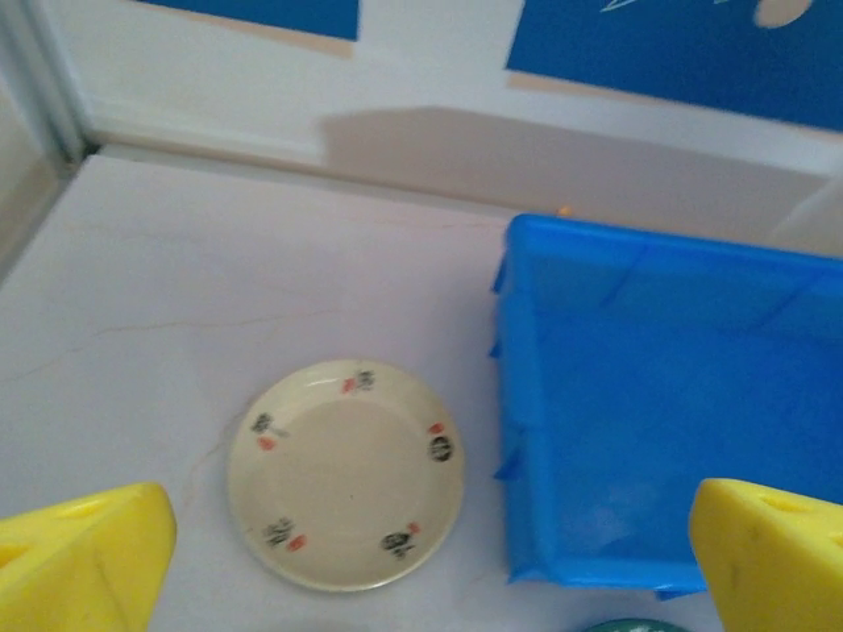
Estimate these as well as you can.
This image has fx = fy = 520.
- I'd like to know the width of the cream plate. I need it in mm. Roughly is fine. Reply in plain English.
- Probably around 152 millimeters.
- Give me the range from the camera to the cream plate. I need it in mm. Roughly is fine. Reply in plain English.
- Its depth is about 343 millimeters.
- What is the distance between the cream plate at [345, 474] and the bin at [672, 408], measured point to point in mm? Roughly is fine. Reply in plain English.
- It comes to 259 millimeters.
